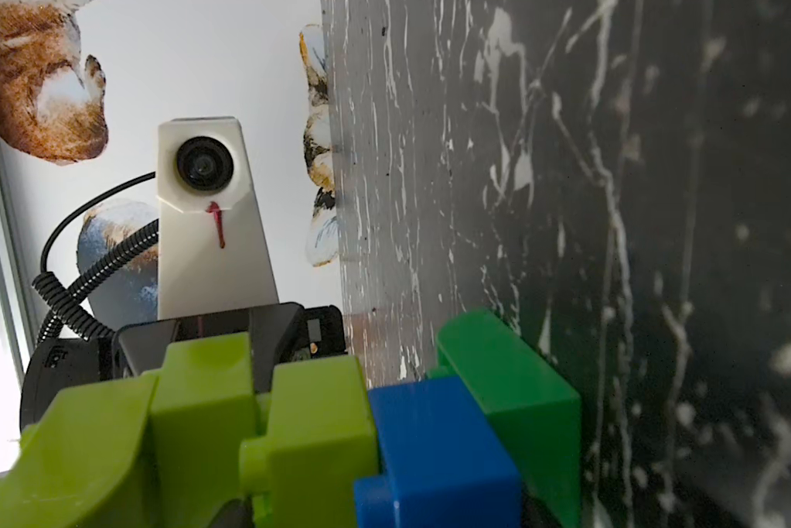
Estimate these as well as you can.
Query: In the camera image, which side of the square lime brick near (206, 419) is the gripper on: left or right?
Result: right
Query: Express, in the camera's frame, the shift needed to bring the lime-green brick near (314, 450) to the location of the square lime brick near (206, 419): left/right, up/down, forward/back. (in centimeters) No need to be exact. Count right and up and forward as positive.
Result: [-2, 0, 1]
